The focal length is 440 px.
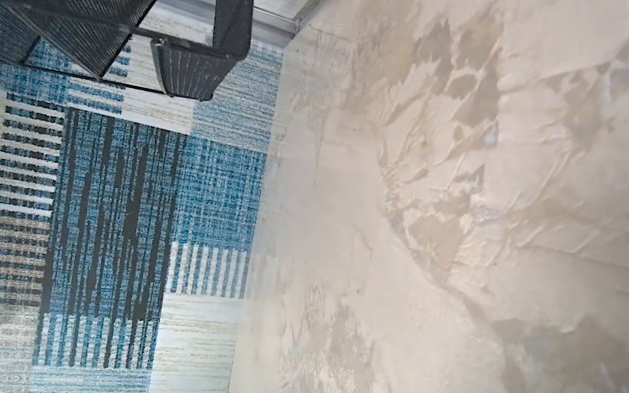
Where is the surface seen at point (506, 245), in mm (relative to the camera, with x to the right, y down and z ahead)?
(63, 15, 136)

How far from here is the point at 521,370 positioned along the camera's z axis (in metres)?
0.120

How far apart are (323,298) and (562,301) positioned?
20.4 cm

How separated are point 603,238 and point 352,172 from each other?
0.190 m

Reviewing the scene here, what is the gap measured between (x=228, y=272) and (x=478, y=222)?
57.1 cm

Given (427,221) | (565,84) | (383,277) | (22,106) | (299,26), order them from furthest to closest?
(22,106) → (299,26) → (383,277) → (427,221) → (565,84)

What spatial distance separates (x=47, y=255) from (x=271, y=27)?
40.2 centimetres

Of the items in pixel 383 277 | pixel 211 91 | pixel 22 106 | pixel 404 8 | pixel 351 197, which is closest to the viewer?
pixel 383 277

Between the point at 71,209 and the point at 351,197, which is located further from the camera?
the point at 71,209

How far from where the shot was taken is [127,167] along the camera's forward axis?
0.642m

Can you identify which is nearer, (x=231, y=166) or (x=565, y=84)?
(x=565, y=84)

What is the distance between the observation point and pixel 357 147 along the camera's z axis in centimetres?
28.5

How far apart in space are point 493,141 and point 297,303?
24.1 centimetres

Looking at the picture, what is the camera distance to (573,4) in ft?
0.416

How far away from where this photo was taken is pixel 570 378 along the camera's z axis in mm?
104

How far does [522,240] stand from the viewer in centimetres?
13.0

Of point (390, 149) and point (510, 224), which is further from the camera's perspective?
point (390, 149)

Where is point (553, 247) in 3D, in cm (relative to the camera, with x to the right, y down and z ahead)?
(6.8, 1.3, 11.7)

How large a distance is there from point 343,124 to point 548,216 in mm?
211

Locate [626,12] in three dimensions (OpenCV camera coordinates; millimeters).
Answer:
(81, -45, 108)

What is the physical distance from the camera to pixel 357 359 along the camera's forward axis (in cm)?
23.2

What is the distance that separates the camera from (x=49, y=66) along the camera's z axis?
2.011ft

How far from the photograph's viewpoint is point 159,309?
666 millimetres
